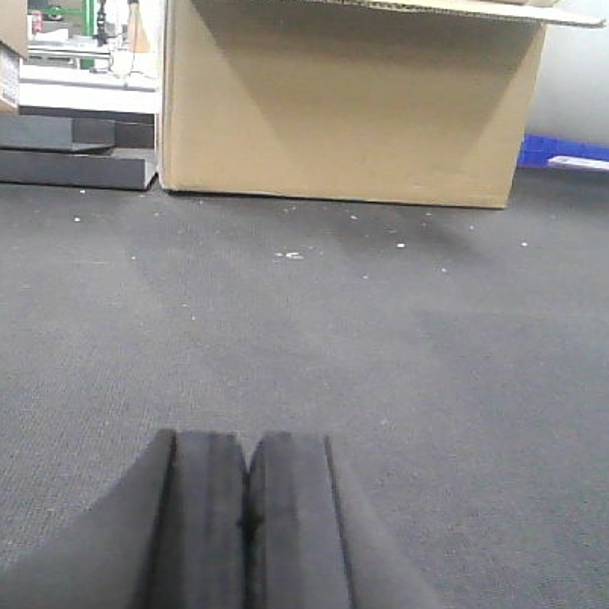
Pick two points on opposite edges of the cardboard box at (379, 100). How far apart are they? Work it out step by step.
Real span ~ 45.0 cm
Edges: (161, 100), (529, 100)
Apparent span = 529 - 161 = 368 px
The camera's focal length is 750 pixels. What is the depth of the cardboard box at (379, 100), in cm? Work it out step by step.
Depth = focal length * real span / apparent span = 750 * 45.0 / 368 = 91.7 cm
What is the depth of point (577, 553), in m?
0.332
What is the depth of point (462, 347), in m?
0.538
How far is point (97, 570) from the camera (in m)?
0.078
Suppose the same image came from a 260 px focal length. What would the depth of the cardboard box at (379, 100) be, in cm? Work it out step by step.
Depth = focal length * real span / apparent span = 260 * 45.0 / 368 = 31.8 cm
